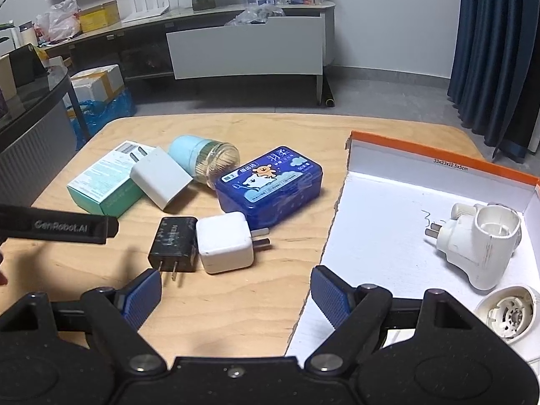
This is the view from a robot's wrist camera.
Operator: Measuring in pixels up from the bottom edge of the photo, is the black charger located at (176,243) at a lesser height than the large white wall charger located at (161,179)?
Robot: Yes
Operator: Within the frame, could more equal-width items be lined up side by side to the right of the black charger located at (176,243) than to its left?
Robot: Yes
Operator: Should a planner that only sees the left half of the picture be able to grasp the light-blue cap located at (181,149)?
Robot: Yes
